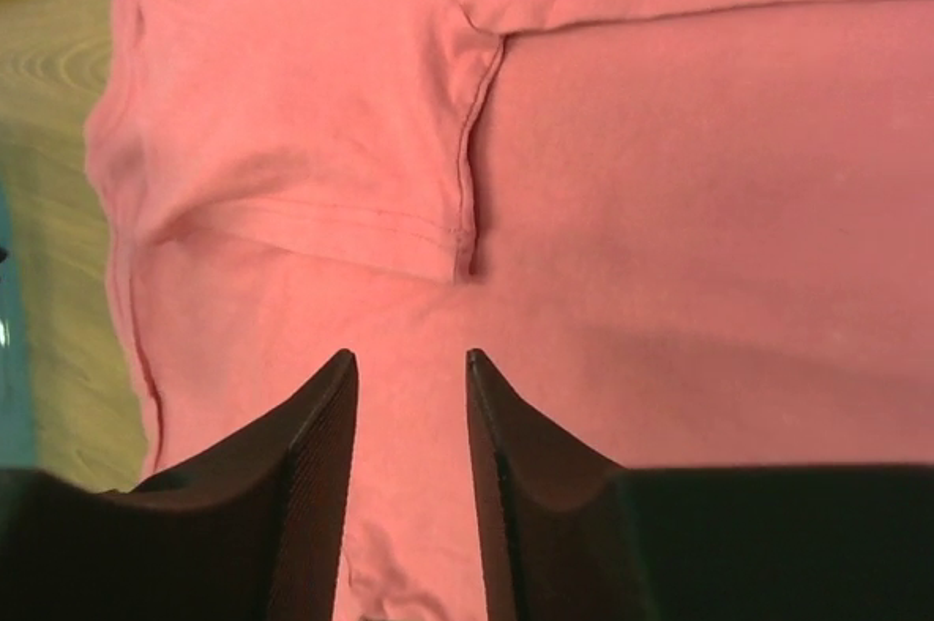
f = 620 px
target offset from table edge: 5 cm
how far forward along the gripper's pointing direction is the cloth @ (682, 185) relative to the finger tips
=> 0.056 m
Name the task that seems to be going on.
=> folding a garment
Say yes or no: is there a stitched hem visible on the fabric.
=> yes
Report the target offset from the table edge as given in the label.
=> 5 cm
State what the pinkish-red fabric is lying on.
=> a wood-grain surface
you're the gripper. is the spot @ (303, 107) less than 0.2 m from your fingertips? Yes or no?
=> yes
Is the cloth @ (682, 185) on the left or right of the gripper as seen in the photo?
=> right
